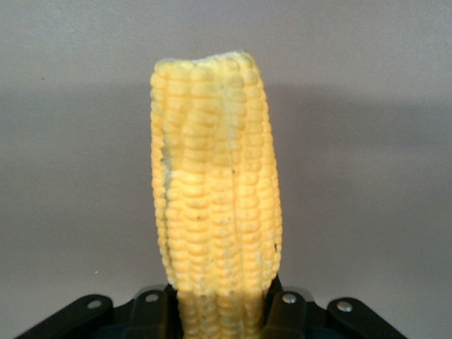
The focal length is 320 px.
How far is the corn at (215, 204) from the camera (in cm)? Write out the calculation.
True span ≈ 4.5 cm
Edges: (155, 210), (279, 199)
Apparent span = √((279 − 155)² + (210 − 199)²) = 124 px
Depth = focal length × true span / apparent span = 320 × 4.5 / 124 = 11.6 cm
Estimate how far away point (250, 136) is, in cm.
11.0
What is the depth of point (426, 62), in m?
0.20
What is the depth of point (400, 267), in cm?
23.9
